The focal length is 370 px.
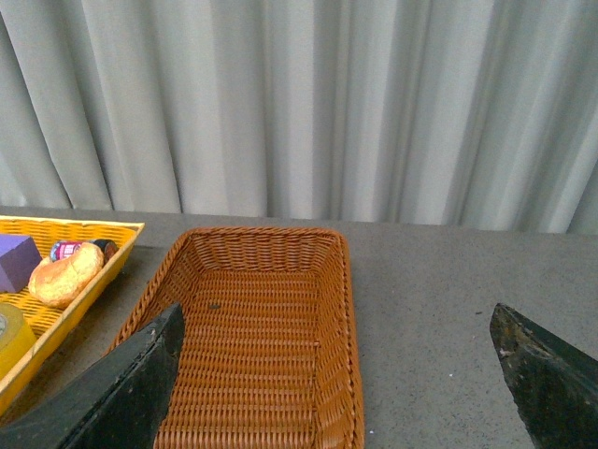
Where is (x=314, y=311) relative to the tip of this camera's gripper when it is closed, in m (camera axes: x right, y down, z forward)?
(0.012, 0.083, 0.380)

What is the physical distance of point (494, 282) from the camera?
0.553 m

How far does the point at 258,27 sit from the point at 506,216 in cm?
54.2

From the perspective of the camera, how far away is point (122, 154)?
668 millimetres

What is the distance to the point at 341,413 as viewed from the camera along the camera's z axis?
12.64 inches

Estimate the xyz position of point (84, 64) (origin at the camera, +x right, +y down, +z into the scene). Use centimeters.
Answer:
(-36.0, -27.6, 61.7)

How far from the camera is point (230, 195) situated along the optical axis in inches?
27.98

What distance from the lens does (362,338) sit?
45.5 cm

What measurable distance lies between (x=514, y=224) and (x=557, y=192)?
0.087 m

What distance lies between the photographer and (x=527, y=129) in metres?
0.596

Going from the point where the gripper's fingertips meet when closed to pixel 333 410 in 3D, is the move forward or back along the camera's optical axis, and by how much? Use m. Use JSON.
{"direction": "forward", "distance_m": 0.237}

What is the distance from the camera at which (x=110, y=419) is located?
0.068 m

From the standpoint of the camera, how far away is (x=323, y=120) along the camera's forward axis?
638 mm

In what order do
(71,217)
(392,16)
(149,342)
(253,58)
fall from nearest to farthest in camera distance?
(149,342) → (392,16) → (253,58) → (71,217)

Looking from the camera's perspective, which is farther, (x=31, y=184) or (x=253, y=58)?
(x=31, y=184)

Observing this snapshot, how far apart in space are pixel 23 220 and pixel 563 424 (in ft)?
2.396

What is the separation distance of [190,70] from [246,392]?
0.495 metres

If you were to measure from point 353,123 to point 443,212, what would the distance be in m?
0.236

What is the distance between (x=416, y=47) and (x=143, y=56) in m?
0.434

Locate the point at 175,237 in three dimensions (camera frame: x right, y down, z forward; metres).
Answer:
(-0.223, 0.015, 0.666)

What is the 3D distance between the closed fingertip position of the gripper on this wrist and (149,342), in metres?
0.045

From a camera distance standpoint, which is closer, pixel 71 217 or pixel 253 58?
pixel 253 58

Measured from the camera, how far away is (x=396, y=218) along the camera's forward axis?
0.744 metres

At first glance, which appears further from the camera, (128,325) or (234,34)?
(234,34)

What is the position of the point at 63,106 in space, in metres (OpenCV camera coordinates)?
(-0.403, -0.210, 0.629)

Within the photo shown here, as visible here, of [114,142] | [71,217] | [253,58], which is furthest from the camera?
[71,217]

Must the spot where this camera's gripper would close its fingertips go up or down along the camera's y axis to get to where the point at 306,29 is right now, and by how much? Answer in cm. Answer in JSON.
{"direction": "up", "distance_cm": 32.1}
